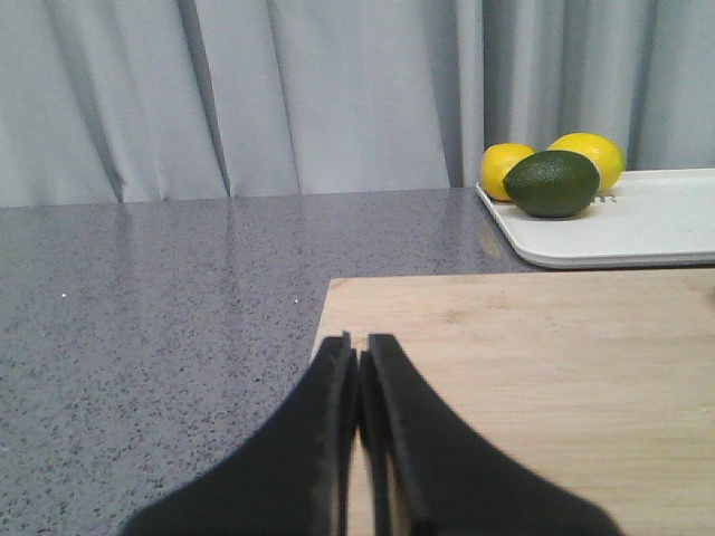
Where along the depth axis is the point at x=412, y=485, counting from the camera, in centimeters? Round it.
7 centimeters
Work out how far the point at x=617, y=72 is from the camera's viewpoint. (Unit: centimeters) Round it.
66 centimeters
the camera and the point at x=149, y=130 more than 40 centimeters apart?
Yes
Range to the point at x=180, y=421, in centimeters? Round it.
28 centimeters
